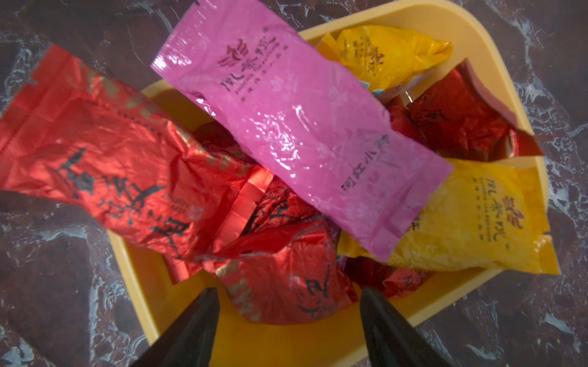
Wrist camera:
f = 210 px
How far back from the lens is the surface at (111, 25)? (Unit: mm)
Maybe 168mm.

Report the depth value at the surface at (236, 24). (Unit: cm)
9.3cm from the camera.

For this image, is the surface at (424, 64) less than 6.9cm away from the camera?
No.

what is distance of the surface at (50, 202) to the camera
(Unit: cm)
Roughly 15.3cm.

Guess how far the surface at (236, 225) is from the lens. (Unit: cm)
About 10.1cm.

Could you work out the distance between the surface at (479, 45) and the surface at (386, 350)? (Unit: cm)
roughly 17.8cm

